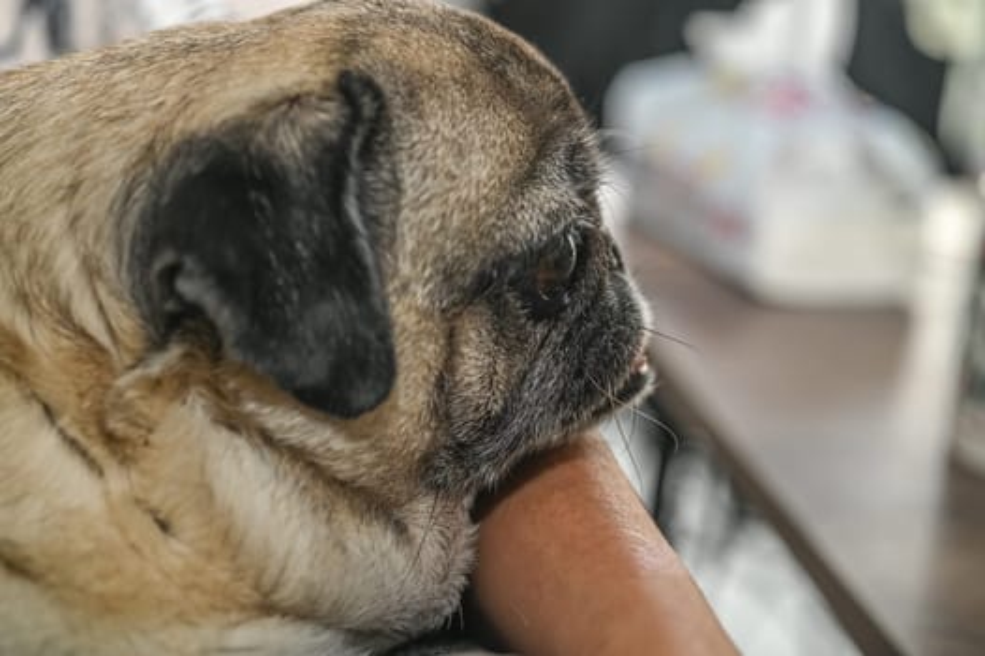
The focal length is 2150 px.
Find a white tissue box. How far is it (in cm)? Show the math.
Location: (776, 184)
Edge pixels: (607, 105), (914, 248)
Size in the image = sqrt((914 - 607)**2 + (248 - 105)**2) = 339 px
Physical size ~ 20.0 cm
Depth = focal length * physical size / size in the image = 2150 * 20.0 / 339 = 126.8 cm
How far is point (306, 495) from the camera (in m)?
0.774
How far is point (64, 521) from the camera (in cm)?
73.5
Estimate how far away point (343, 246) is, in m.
0.713
